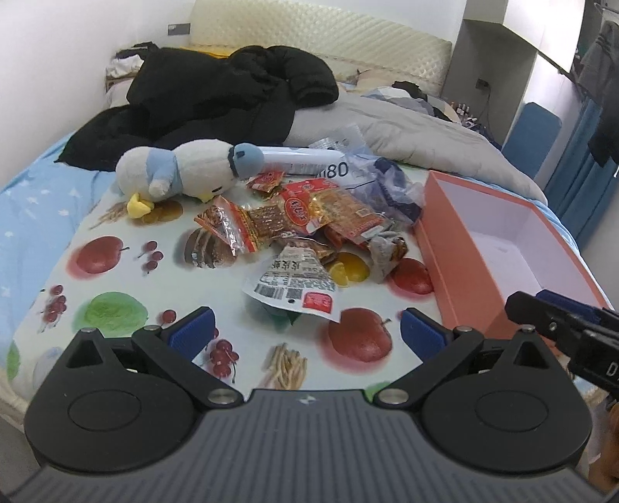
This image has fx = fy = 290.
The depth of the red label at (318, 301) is 12.7 inches.
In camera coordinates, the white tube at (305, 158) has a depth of 23.4 inches.
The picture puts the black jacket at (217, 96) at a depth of 23.7 inches.
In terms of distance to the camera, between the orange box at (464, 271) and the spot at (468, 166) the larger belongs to the spot at (468, 166).
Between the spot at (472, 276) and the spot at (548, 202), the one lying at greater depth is the spot at (548, 202).
